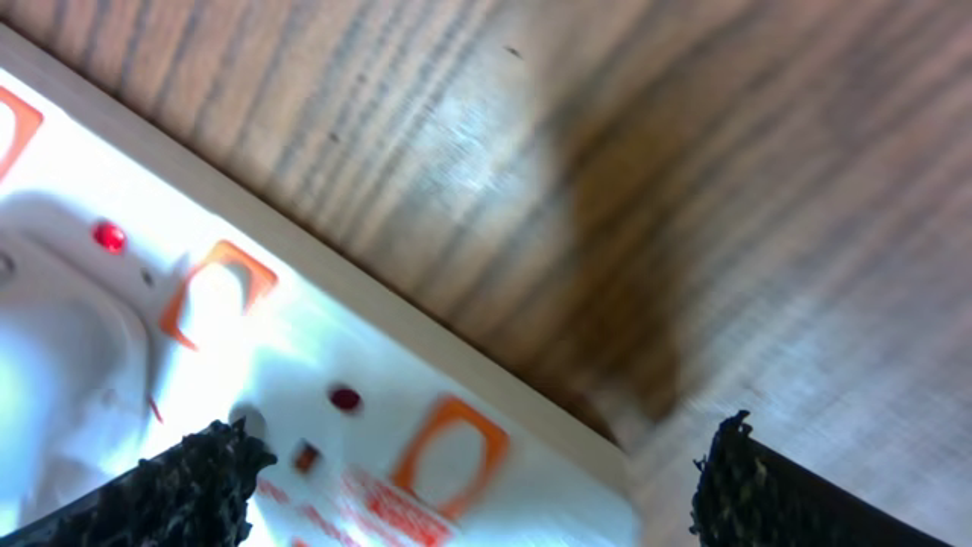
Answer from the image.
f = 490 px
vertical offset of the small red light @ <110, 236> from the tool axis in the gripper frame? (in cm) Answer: 3.9 cm up
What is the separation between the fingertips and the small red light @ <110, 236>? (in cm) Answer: Roughly 8.2 cm
